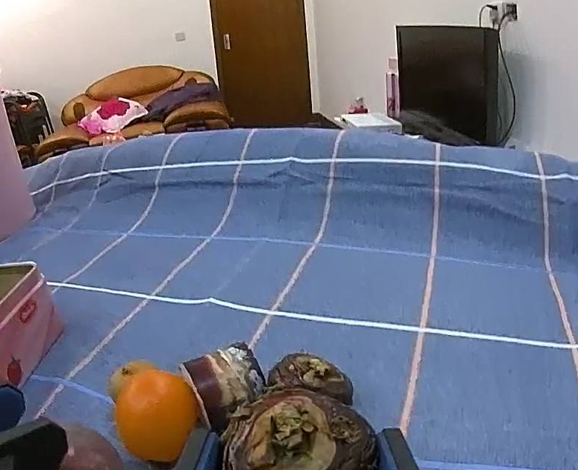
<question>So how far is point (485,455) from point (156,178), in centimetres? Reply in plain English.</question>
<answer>About 39.2 cm.</answer>
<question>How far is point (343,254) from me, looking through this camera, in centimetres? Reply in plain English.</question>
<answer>It's roughly 32.9 cm from the lens.</answer>
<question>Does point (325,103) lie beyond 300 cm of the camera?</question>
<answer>yes</answer>
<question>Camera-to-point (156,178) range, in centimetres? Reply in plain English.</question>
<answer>45.1 cm from the camera.</answer>
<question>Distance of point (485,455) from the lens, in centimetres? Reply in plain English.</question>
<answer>I'd say 15.8 cm.</answer>
